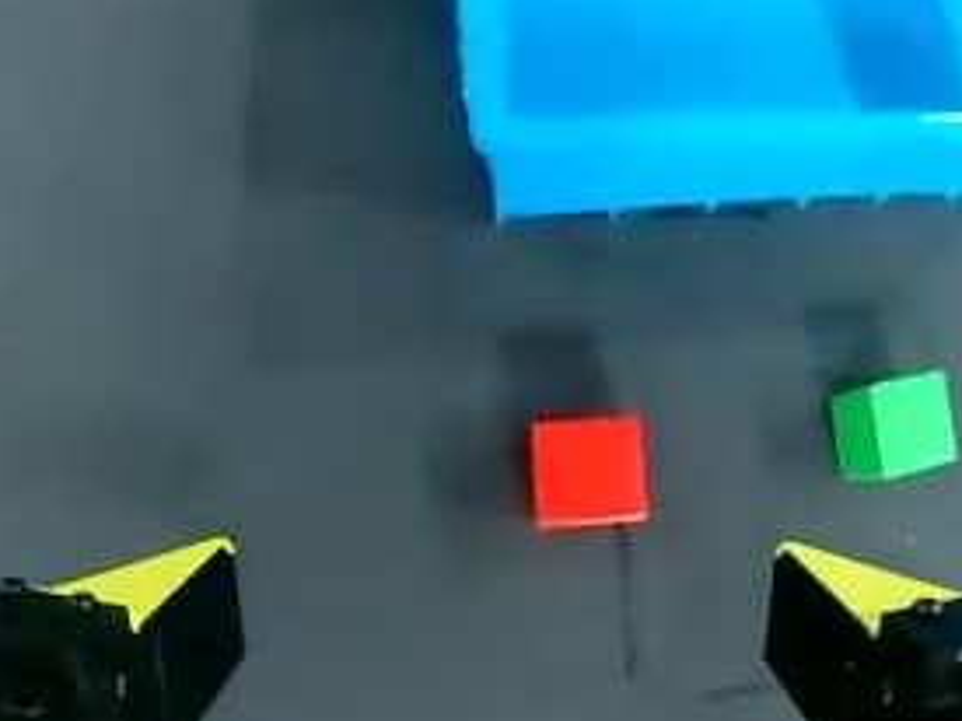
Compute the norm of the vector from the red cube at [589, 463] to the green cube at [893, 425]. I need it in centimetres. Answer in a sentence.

The red cube at [589, 463] and the green cube at [893, 425] are 9.5 centimetres apart.

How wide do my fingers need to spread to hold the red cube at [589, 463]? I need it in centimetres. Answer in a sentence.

The span of the red cube at [589, 463] from edge to edge is 3.0 centimetres.

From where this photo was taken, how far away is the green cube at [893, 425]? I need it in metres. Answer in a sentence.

The green cube at [893, 425] sits 0.199 metres from the camera.

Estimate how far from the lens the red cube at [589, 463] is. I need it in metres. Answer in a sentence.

In camera coordinates, the red cube at [589, 463] has a depth of 0.196 metres.

